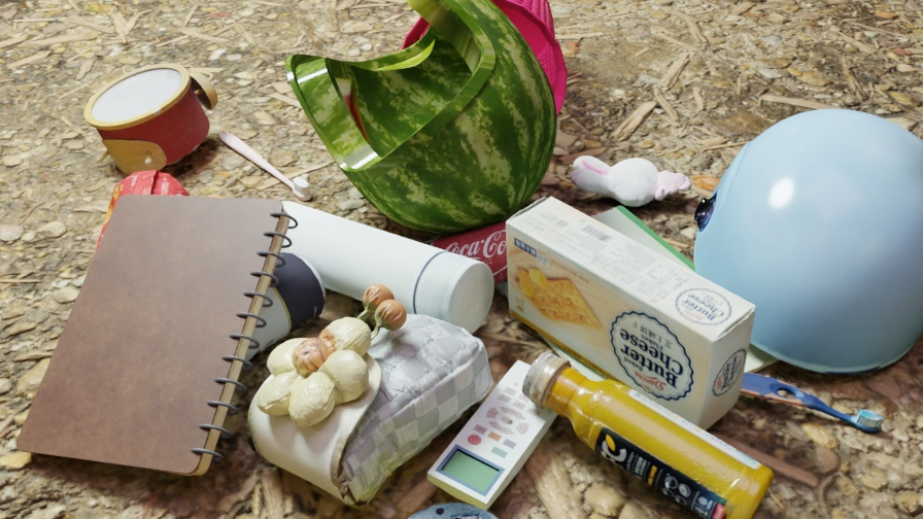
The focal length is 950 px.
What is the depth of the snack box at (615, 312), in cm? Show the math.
Endpoints: (507, 245), (743, 372)
Actual span ≈ 21.6 cm
Span in pixels = √((743 − 507)² + (372 − 245)²) = 268 px
Distance from the camera = focal length × actual span ÷ span in pixels = 950 × 21.6 ÷ 268 = 76.6 cm
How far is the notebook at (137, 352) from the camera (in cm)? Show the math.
Endpoints: (196, 196), (114, 464)
Actual span ≈ 21.8 cm
Span in pixels = √((196 − 114)² + (464 − 196)²) = 280 px
Distance from the camera = focal length × actual span ÷ span in pixels = 950 × 21.8 ÷ 280 = 74.0 cm
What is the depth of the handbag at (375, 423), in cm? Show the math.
Endpoints: (255, 394), (487, 394)
Actual span ≈ 17.2 cm
Span in pixels = 487 − 255 = 232 px
Distance from the camera = focal length × actual span ÷ span in pixels = 950 × 17.2 ÷ 232 = 70.4 cm
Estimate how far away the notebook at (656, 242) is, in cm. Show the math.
Endpoints: (609, 208), (769, 366)
Actual span ≈ 20.4 cm
Span in pixels = √((769 − 609)² + (366 − 208)²) = 225 px
Distance from the camera = focal length × actual span ÷ span in pixels = 950 × 20.4 ÷ 225 = 86.1 cm
